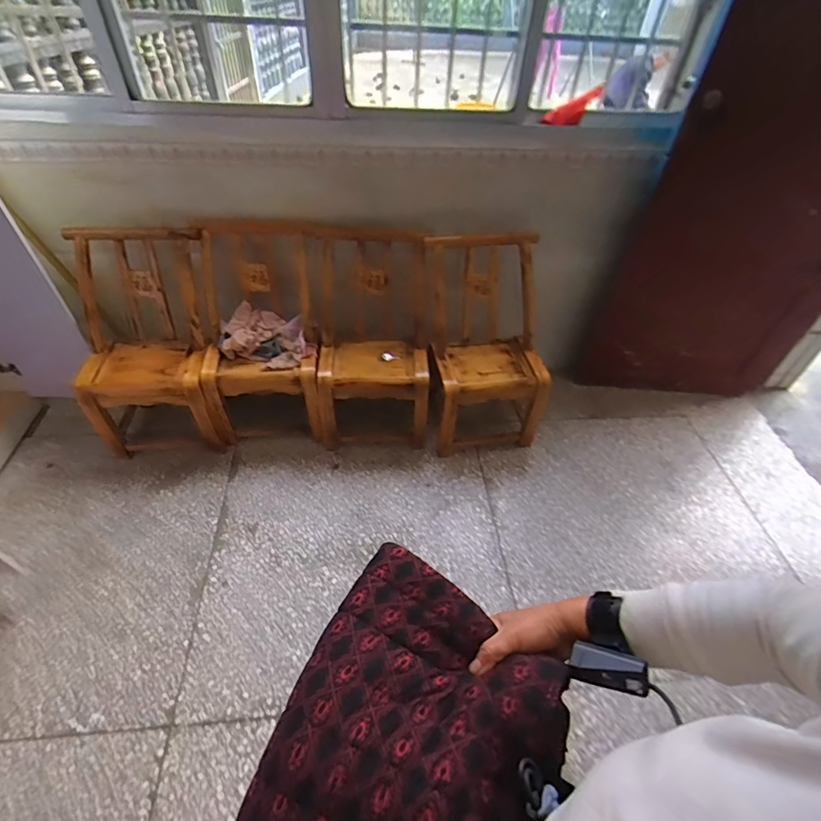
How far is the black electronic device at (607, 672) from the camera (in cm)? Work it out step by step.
Endpoints: (566, 661), (650, 684)
True size ≈ 8.5 cm
Size in pixels = √((650 - 566)² + (684 - 661)²) = 87 px
Focal length ≈ 450 px
Depth = focal length × true size / size in pixels = 450 × 8.5 / 87 = 44.0 cm
